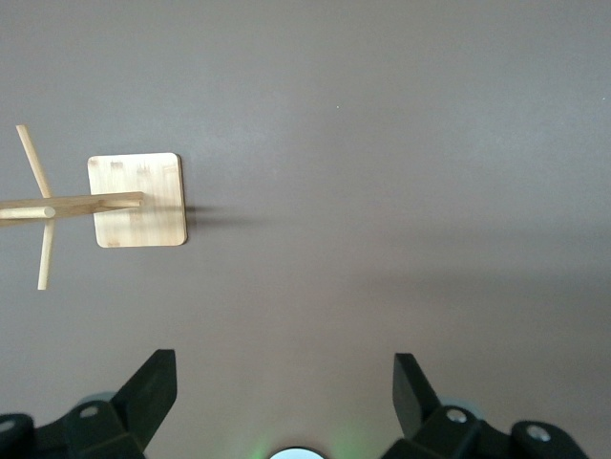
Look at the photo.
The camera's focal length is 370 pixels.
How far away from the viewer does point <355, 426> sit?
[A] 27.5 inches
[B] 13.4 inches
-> [A]
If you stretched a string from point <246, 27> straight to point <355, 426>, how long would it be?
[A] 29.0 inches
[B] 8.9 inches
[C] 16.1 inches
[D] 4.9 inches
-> [A]
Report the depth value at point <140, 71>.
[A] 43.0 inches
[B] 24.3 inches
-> [B]
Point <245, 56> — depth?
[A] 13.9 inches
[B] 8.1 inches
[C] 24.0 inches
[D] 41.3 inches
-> [C]
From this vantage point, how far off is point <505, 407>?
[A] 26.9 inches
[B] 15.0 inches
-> [A]
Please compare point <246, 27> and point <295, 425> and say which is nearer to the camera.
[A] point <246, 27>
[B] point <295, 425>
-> [A]
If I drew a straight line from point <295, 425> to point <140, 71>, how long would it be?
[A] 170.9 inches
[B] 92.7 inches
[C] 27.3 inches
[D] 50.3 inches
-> [C]
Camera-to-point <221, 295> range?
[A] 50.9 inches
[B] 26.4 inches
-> [B]
